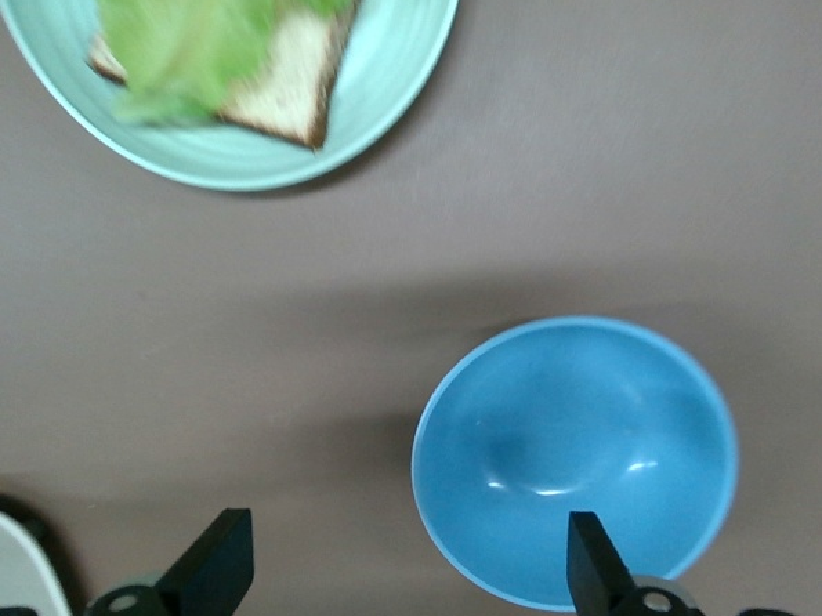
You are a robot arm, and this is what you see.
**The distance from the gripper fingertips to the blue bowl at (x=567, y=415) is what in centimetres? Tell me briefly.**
approx 12.0 cm

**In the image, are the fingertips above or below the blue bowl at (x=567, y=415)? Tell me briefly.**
In the image, the fingertips are below the blue bowl at (x=567, y=415).

